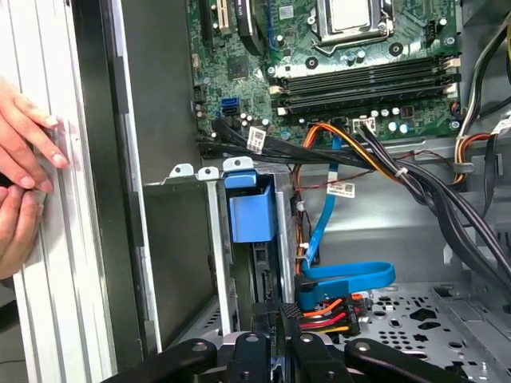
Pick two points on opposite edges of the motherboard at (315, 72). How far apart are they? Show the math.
True size ≈ 24.6 cm
Opposite edges: (193, 72), (458, 72)
Size in the image = 458 − 193 = 265 px
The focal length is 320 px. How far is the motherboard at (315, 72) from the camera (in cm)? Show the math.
Depth = focal length × true size / size in the image = 320 × 24.6 / 265 = 29.7 cm
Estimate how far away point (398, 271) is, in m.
0.314
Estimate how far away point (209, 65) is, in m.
0.321
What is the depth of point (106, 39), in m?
0.173
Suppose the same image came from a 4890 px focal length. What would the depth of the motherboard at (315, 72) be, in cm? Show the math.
Depth = focal length × true size / size in the image = 4890 × 24.6 / 265 = 453.9 cm
